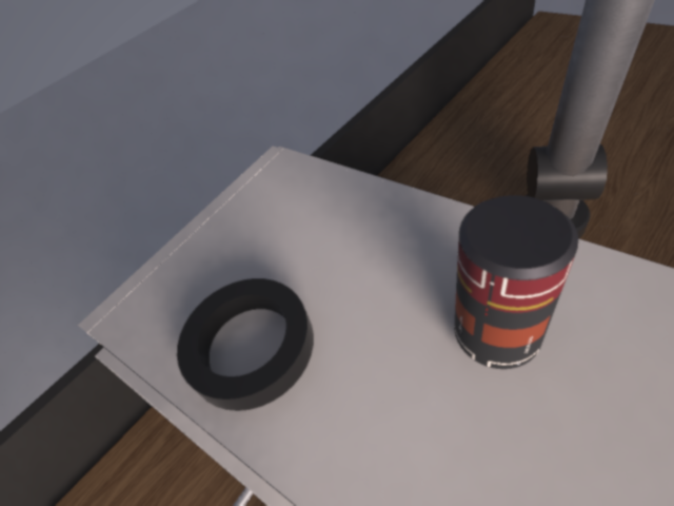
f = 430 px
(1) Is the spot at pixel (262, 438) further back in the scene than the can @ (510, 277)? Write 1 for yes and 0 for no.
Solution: 1
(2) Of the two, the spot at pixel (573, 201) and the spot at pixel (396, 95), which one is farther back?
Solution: The spot at pixel (396, 95), I'd say.
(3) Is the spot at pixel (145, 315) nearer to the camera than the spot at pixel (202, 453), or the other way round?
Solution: The spot at pixel (145, 315) is closest.
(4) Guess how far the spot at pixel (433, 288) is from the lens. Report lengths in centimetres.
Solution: 38.4 cm, roughly.
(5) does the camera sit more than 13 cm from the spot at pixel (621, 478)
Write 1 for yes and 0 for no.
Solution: 1
